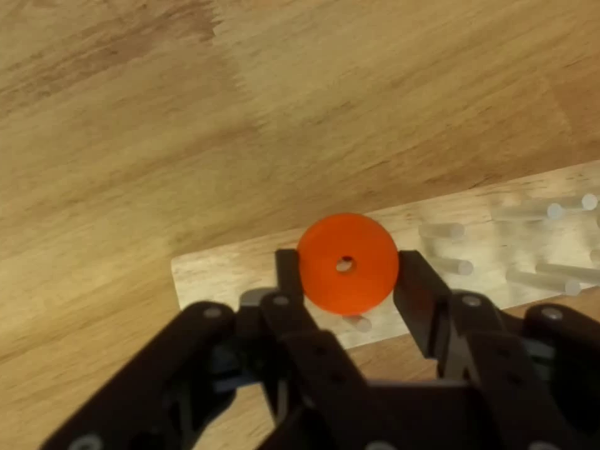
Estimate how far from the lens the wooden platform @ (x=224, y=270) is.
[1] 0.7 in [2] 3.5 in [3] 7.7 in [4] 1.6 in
[3]
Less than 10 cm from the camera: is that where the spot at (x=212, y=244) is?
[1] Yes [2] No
[2]
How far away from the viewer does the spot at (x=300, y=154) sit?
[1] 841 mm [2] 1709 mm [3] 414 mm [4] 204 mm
[4]
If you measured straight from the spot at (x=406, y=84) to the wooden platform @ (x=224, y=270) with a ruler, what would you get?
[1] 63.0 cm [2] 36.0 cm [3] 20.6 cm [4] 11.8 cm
[4]
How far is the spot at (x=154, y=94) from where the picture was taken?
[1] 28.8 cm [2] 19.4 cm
[2]
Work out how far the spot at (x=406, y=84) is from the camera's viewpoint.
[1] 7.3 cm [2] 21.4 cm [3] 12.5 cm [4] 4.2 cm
[2]
